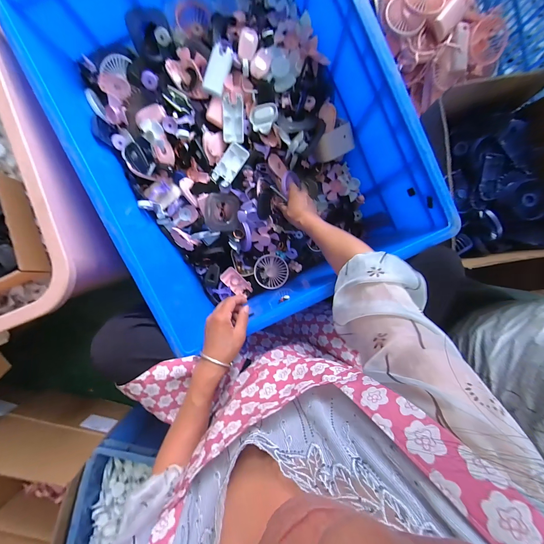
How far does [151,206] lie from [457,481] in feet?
1.989

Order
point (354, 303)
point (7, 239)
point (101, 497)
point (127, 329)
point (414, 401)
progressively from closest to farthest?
point (414, 401) → point (354, 303) → point (127, 329) → point (7, 239) → point (101, 497)

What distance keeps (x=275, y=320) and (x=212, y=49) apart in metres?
0.563

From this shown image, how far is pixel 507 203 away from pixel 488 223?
55mm

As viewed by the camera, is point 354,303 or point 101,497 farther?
point 101,497

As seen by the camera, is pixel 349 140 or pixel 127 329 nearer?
pixel 127 329

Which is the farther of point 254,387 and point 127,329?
point 127,329

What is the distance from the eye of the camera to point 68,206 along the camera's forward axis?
477 millimetres

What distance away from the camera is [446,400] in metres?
0.174

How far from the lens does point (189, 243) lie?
611 millimetres

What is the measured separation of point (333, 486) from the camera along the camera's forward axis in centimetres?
18.0

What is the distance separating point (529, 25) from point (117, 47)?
940mm

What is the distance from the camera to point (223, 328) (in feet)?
1.303

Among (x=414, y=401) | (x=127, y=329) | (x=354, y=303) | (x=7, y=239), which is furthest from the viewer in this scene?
(x=7, y=239)

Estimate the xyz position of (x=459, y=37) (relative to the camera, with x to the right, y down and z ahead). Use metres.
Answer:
(0.420, -0.525, 0.567)

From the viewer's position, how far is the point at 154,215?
1.937 ft

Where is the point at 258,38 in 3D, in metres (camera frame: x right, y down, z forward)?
(-0.028, -0.497, 0.538)

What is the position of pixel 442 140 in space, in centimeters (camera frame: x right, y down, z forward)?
(34.9, -27.0, 51.9)

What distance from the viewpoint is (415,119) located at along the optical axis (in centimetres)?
41.8

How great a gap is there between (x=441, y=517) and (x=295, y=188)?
52.7cm

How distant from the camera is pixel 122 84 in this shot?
55.6 centimetres

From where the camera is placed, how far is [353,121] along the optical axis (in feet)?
1.905

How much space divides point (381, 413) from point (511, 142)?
710 millimetres
